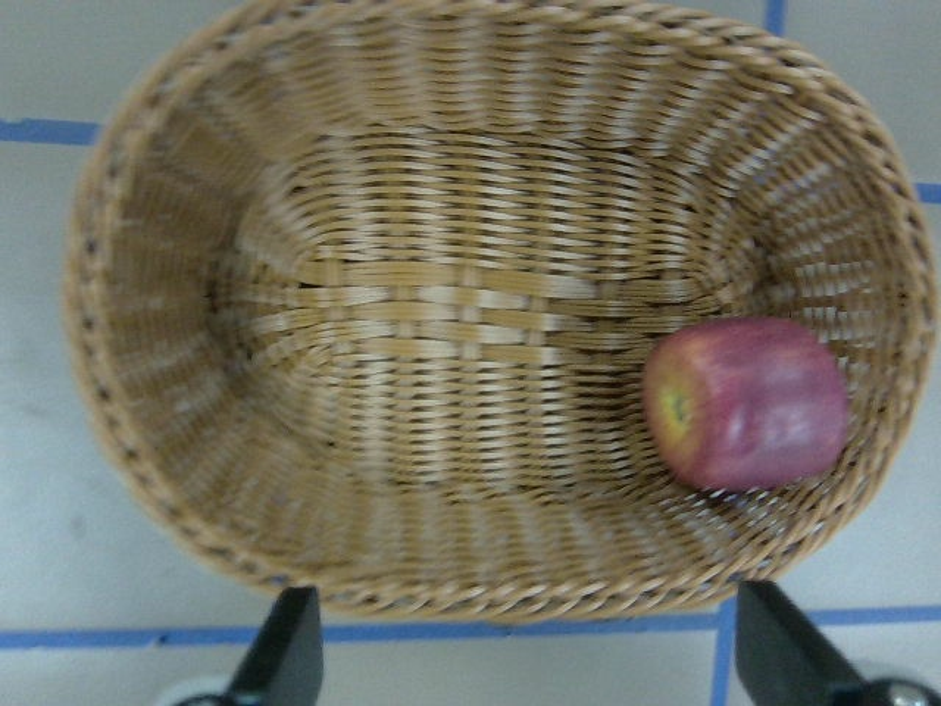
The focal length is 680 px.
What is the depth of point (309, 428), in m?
0.321
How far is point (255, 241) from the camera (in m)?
0.303
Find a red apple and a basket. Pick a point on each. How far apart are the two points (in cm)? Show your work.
Red apple: pixel (746, 405), depth ≈ 28.1 cm
Basket: pixel (390, 241), depth ≈ 31.3 cm
Gap in the image plane ≈ 16.7 cm
Depth gap = 31.3 - 28.1 = 3.2 cm
Distance = √(gap in the image plane² + depth gap²) = √(16.7² + 3.2²) = 17.0 cm
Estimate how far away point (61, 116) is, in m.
0.288
